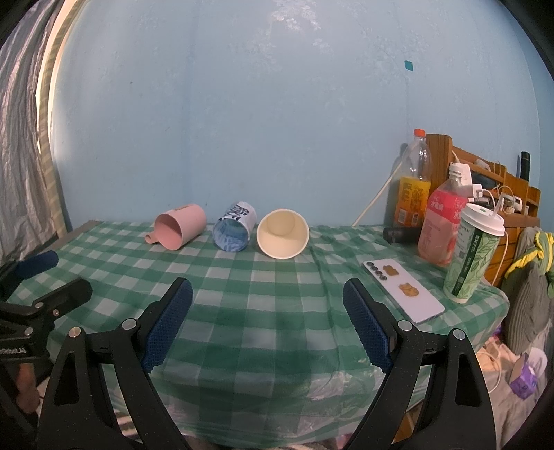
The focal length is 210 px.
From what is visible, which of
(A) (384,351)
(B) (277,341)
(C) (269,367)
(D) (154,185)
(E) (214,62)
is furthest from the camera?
(D) (154,185)

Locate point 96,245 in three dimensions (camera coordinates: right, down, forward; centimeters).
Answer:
(-39.1, 4.7, 36.4)

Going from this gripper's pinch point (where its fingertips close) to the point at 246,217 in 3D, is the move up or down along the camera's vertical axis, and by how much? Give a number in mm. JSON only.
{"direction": "up", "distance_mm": 50}

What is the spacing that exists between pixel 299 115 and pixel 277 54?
16.7 centimetres

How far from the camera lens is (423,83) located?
0.389 metres

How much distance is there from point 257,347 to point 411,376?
18.1 cm

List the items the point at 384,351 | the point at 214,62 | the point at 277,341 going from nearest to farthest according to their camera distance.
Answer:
the point at 384,351 → the point at 277,341 → the point at 214,62

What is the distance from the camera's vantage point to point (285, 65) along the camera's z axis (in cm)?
39.5

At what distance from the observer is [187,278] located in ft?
0.998

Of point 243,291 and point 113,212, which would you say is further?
point 113,212

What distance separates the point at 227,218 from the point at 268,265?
0.105 meters

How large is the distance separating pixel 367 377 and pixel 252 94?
1.765ft

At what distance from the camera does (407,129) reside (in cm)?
44.5

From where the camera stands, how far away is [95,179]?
0.471m

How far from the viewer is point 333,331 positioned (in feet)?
0.696

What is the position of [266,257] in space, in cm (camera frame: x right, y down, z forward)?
(-0.6, 5.7, 37.7)

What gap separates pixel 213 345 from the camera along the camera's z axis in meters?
0.192

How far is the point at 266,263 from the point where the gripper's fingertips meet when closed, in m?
0.227

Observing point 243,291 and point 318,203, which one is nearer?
point 243,291

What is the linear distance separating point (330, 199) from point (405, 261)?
241 millimetres

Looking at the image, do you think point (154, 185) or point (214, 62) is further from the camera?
point (154, 185)

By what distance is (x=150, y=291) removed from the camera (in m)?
0.262

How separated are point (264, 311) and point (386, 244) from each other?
313 millimetres

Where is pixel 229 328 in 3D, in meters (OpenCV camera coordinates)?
(-0.045, 0.117, 0.218)

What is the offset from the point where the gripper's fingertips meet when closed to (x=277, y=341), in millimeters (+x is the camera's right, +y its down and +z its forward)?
(8, 87, 75)

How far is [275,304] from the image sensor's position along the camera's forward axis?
10.28 inches

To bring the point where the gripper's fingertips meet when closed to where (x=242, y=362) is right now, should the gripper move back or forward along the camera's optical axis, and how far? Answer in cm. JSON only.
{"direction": "forward", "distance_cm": 4.7}
